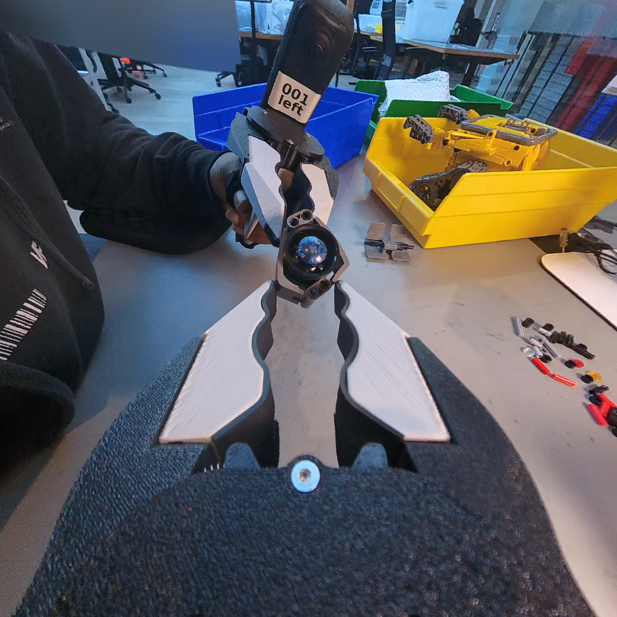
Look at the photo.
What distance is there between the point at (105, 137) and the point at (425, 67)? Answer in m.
~4.075 m
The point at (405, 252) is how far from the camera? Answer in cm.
Approximately 33.7 cm.
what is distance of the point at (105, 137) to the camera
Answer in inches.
Depth: 11.5 in.
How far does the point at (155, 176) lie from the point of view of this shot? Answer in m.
Depth: 0.294 m.
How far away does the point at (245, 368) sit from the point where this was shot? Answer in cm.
Its depth is about 8.1 cm.
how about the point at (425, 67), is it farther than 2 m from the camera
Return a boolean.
True
